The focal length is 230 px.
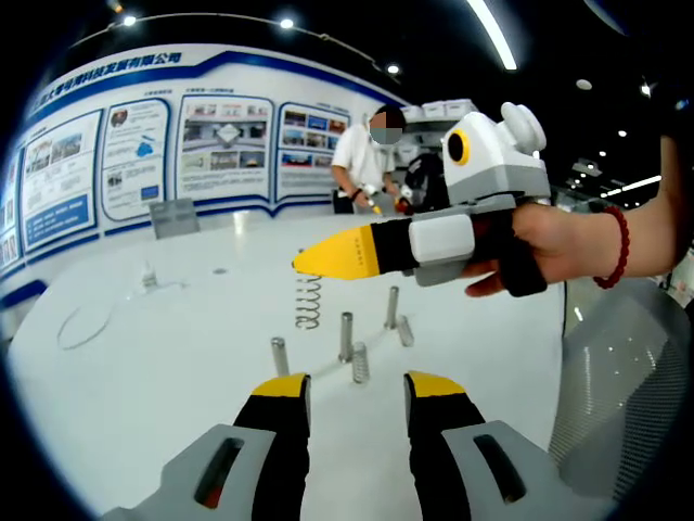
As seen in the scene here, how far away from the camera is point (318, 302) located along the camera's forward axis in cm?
36.1

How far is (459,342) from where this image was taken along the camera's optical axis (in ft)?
0.876

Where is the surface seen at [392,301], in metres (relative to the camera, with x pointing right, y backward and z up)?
(0.049, -0.285, -0.044)

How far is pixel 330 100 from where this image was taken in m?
2.220

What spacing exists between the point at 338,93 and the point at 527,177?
117.82 inches

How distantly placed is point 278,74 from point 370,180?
1.664 metres

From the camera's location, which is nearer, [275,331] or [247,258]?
[275,331]

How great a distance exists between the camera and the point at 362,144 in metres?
1.457

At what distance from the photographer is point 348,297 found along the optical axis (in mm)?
378

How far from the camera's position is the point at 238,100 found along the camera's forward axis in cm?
155.6

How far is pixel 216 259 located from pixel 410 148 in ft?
8.829

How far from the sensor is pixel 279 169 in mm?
2148

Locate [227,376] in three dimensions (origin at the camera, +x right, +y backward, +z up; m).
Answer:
(-0.130, -0.193, -0.113)

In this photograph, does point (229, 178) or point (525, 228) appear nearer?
point (525, 228)

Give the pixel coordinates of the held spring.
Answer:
(309, 303)

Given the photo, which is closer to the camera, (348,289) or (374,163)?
(348,289)

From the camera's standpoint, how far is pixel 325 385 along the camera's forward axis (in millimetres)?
201

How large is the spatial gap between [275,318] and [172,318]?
0.171 metres
